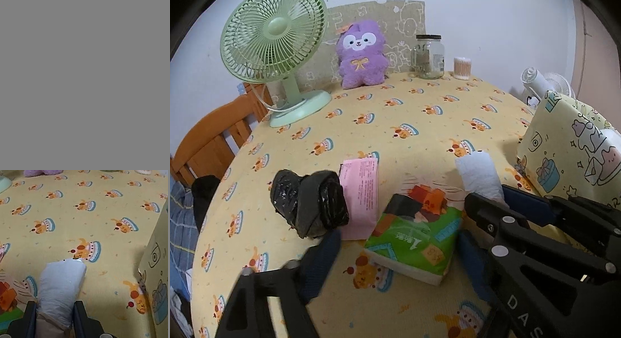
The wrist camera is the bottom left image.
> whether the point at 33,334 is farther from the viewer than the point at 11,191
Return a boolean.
false
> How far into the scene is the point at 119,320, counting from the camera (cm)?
13.3 centimeters
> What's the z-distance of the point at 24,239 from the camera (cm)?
21.7 centimeters
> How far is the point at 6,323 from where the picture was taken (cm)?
10.7 centimeters
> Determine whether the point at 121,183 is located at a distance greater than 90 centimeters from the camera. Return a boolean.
false
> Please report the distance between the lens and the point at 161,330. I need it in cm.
10.1 centimeters
